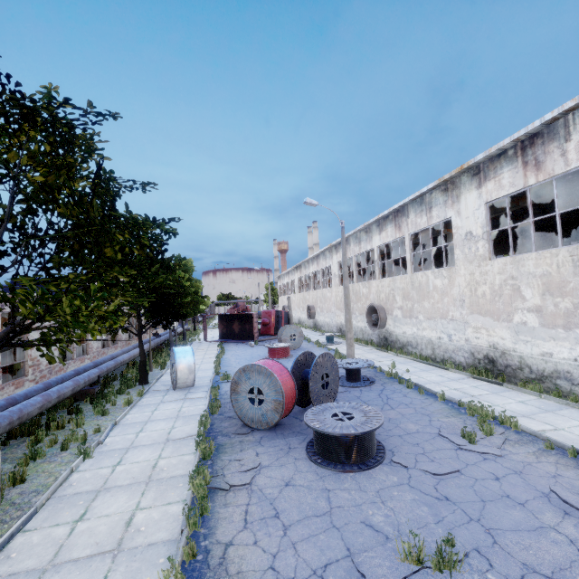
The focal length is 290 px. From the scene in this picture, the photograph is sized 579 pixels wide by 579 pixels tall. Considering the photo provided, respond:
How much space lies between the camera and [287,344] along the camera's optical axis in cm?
2161

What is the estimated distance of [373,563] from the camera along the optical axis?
4.32 m

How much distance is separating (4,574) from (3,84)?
7.24 meters

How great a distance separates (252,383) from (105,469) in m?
4.31

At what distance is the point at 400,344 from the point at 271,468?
613 inches

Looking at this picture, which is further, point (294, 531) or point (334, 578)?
point (294, 531)

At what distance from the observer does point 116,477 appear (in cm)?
701

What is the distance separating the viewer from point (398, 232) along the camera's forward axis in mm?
19875

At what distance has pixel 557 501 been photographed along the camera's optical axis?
5406mm

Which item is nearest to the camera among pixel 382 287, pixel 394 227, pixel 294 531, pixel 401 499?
pixel 294 531

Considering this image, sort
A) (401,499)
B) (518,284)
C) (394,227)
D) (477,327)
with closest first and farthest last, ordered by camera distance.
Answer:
(401,499)
(518,284)
(477,327)
(394,227)

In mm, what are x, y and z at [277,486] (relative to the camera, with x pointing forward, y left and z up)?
(6324, 267, -4298)

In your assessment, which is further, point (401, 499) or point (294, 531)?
point (401, 499)

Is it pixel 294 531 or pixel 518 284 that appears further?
pixel 518 284

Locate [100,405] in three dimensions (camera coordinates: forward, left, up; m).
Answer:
(11.99, 7.81, -4.82)

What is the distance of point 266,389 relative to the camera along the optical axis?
29.7ft

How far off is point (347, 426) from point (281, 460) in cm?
192

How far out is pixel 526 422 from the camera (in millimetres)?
8555

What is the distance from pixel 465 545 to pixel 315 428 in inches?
132

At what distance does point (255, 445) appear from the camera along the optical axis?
820 centimetres

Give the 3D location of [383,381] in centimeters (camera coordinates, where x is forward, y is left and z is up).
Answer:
(1377, -445, -437)

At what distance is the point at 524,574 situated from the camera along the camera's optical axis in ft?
13.3

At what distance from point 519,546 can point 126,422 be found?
36.9ft
